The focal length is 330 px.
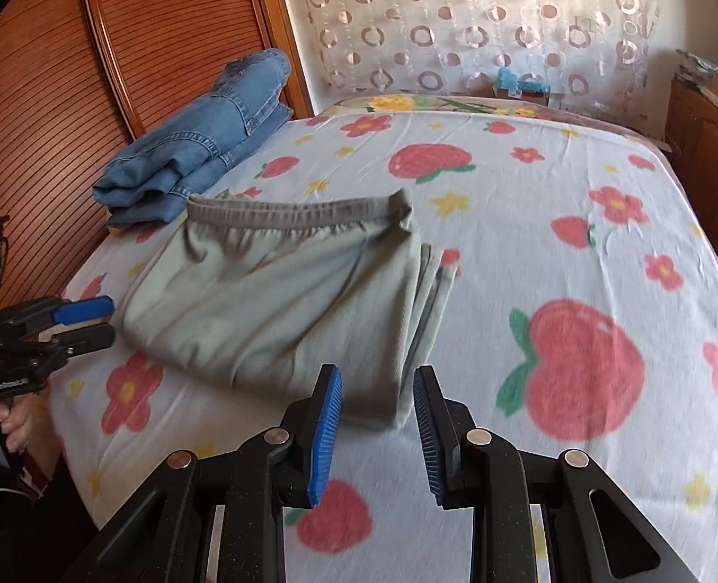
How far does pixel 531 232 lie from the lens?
0.676ft

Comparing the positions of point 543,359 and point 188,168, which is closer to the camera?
point 543,359

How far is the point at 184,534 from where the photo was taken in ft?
0.164

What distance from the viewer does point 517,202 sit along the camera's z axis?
22.9 cm

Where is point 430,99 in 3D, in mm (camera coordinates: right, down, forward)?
(285, -802, 1215)

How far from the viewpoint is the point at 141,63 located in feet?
1.942

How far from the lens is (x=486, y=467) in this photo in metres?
0.067

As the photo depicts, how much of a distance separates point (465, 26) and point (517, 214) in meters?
1.811

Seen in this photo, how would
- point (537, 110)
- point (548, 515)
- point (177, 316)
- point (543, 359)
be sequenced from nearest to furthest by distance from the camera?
1. point (548, 515)
2. point (543, 359)
3. point (177, 316)
4. point (537, 110)

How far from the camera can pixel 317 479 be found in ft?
0.237

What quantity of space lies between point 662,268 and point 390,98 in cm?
141.6

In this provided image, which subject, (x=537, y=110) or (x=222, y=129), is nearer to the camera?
(x=222, y=129)

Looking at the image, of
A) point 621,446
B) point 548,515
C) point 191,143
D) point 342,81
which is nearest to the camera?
point 548,515

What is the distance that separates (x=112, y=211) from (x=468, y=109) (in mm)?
1195

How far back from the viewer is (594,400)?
12.5 cm

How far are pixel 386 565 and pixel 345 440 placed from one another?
0.204 feet

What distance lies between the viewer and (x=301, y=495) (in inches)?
2.63

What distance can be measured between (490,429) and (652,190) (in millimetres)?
278

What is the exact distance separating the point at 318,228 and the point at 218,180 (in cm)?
23.1

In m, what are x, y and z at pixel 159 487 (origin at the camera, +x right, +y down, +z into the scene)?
(-0.048, 0.045, 0.059)

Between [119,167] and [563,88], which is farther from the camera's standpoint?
[563,88]

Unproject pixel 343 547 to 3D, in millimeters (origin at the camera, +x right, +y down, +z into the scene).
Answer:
(-8, 108, 112)

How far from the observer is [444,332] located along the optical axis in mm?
170
